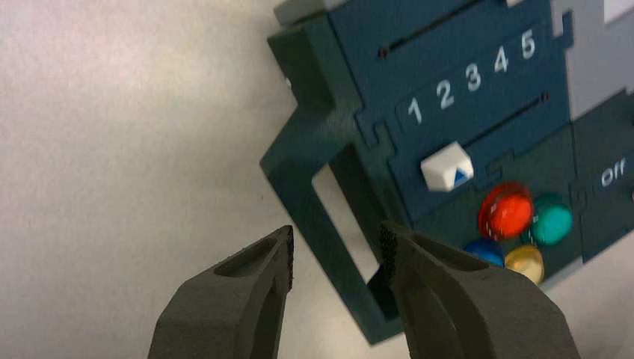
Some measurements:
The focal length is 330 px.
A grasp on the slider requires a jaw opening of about 2 cm.
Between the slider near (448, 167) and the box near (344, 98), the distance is 5 cm.
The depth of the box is 12 cm.
